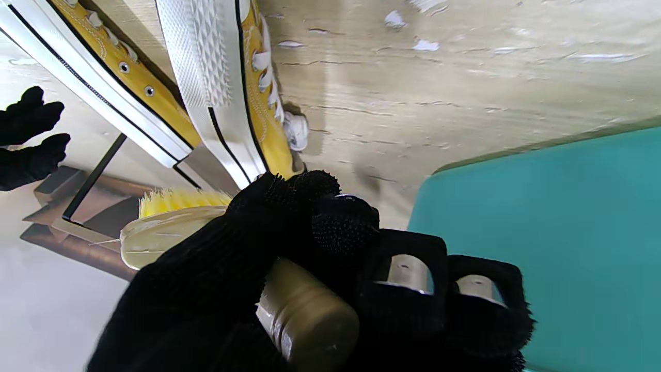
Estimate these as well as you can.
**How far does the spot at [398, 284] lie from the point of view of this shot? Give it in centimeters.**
6.8 cm.

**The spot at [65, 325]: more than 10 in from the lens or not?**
Yes.

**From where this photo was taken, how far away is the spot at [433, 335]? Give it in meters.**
0.066 m.

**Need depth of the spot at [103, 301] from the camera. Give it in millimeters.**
568 mm.

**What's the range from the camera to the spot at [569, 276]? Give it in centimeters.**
14.4 cm.

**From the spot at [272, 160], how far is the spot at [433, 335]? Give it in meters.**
0.196 m.

